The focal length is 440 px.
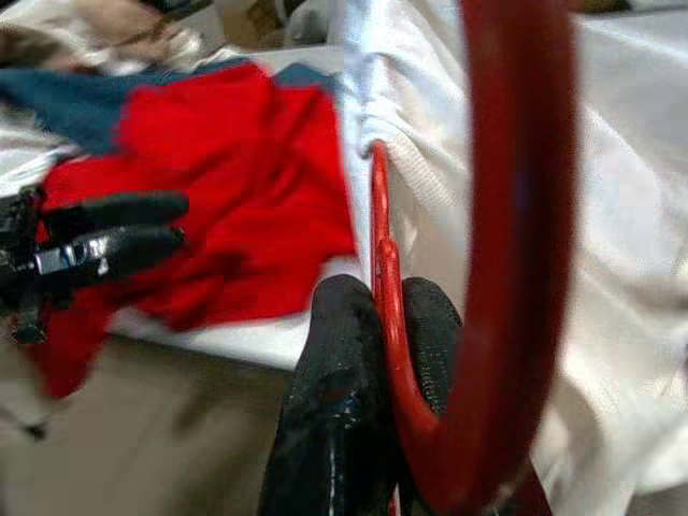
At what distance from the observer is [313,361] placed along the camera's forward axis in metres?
0.06

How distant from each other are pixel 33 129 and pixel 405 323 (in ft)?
1.55

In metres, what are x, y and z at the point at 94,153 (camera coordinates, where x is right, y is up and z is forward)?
(-0.241, 0.097, 0.414)

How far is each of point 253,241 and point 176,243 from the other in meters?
0.10

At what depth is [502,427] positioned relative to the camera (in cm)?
5.2

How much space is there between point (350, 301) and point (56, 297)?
22.6 cm

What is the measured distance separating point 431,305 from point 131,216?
248mm

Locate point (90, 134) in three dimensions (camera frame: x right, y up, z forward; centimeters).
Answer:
(-24.8, 11.6, 42.1)

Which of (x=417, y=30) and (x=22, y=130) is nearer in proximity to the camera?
(x=417, y=30)

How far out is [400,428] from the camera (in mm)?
62

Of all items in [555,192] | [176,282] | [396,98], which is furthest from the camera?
[176,282]

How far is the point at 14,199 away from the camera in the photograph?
24.2 centimetres

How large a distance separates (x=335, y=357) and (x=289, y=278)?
276mm

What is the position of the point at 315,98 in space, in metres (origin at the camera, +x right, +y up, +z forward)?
(-0.030, 0.164, 0.454)

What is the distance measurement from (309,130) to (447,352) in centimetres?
39.1

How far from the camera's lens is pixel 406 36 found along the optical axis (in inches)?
5.89

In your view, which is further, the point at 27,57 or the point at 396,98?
the point at 27,57

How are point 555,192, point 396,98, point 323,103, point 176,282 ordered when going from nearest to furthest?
point 555,192, point 396,98, point 176,282, point 323,103

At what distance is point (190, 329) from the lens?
12.72 inches

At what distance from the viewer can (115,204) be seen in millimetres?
264

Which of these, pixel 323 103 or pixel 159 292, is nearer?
pixel 159 292

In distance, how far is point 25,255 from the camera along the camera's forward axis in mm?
223

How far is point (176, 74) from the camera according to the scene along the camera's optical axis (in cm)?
48.7
